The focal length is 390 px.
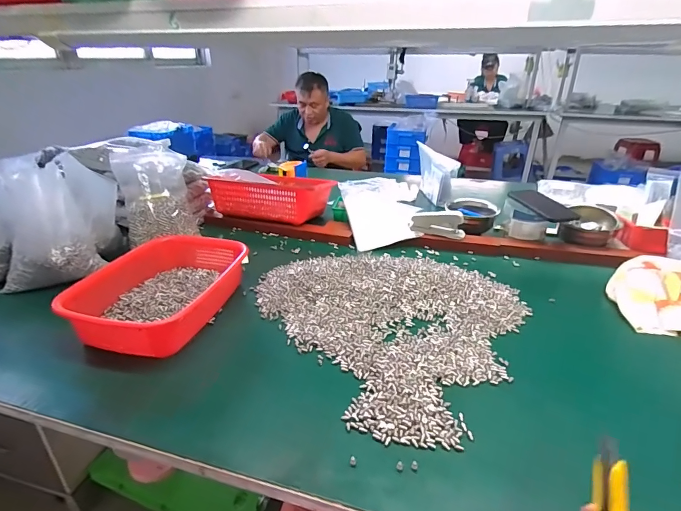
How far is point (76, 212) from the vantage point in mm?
743

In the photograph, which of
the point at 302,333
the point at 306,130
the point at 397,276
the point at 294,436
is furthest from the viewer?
the point at 306,130

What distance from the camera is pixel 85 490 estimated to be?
1090mm

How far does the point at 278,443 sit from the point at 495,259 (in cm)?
60.8

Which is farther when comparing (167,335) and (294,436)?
(167,335)

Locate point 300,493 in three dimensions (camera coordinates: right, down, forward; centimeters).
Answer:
(-4.1, 24.1, 39.1)

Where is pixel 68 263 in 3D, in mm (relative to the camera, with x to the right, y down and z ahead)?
(-512, 15, 721)

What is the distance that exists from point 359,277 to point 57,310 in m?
0.48

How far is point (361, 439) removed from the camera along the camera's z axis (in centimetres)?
43.9

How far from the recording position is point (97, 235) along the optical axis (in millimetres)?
785

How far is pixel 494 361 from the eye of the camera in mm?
551

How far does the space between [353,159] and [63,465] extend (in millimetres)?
1788

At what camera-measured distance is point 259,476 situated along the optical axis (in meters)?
0.41

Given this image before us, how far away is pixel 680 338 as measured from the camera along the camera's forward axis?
0.62 meters

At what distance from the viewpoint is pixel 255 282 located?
753 millimetres

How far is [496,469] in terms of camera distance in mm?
413

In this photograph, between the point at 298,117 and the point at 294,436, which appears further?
the point at 298,117

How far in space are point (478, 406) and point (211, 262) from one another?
61.3 centimetres

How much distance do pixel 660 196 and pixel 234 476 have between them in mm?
1134

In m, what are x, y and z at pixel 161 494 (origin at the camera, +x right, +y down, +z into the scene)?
(-0.495, 0.657, 1.059)

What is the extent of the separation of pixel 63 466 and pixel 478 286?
118.0 centimetres

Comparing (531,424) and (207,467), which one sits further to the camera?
(531,424)

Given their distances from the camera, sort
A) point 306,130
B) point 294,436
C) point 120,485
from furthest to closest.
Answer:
point 306,130
point 120,485
point 294,436
